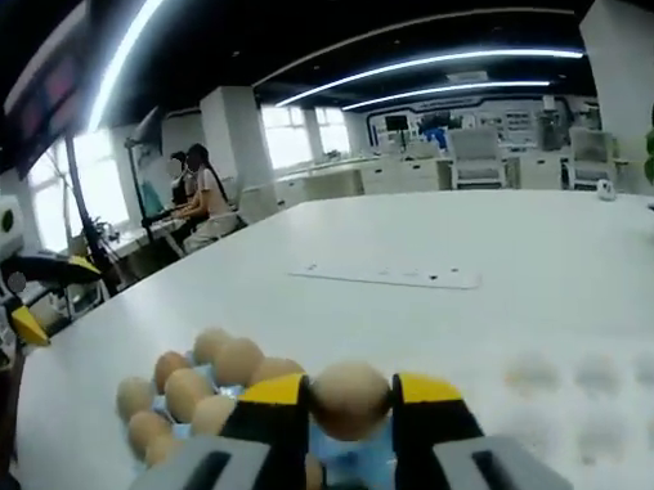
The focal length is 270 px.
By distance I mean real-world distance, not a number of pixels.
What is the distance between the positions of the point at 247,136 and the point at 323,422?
455.2 centimetres

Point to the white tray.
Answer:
(631, 434)

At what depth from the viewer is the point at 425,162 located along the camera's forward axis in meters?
2.189

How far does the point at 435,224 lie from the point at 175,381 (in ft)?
1.651

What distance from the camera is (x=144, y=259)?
1.737 m

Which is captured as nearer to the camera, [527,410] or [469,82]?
[527,410]

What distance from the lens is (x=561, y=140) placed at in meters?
1.868

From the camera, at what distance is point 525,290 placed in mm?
234

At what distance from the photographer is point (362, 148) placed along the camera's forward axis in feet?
19.970

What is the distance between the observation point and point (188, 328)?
0.322 meters

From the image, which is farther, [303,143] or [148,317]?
[303,143]

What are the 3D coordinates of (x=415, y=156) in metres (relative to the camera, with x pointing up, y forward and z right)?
(0.882, 2.460, 0.854)

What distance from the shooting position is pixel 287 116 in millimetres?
5415

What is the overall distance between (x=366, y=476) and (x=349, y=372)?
6.4 cm

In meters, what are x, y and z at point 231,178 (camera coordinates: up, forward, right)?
(1.037, 3.939, -1.503)

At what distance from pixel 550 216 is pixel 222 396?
0.599 meters

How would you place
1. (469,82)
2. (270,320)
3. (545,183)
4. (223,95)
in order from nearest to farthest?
(270,320) → (545,183) → (223,95) → (469,82)

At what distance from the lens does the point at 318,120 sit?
18.808 ft
